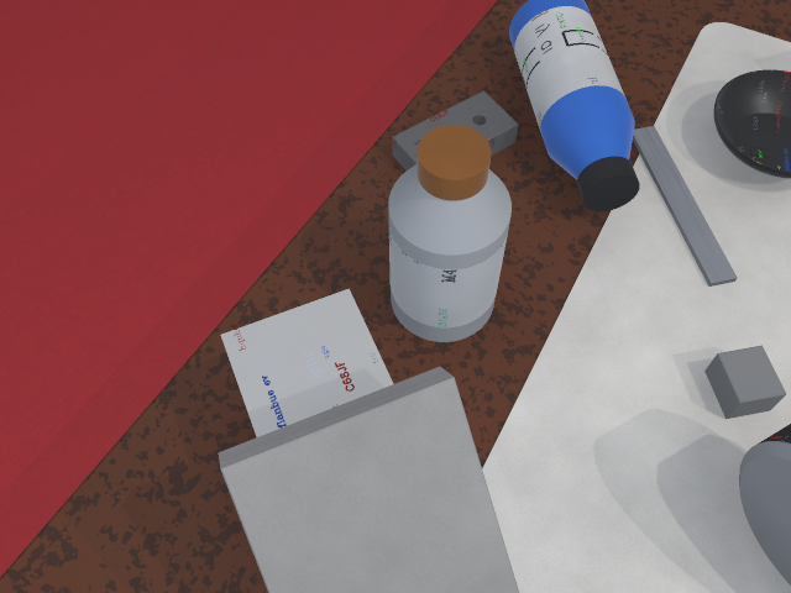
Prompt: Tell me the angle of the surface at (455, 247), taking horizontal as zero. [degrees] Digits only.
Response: 58

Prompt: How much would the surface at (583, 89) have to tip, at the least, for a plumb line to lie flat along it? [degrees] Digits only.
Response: 78

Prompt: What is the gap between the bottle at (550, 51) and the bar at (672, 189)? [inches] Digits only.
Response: 0.6

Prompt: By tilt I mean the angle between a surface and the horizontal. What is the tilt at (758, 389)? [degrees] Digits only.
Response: 0

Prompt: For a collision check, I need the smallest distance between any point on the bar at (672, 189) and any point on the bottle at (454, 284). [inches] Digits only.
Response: 4.4

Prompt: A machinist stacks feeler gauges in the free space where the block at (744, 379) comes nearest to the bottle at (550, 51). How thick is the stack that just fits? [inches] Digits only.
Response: 3.8

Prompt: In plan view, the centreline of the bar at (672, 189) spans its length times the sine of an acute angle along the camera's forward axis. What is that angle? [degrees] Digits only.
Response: 77

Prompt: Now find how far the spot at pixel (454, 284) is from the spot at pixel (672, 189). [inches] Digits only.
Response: 6.6

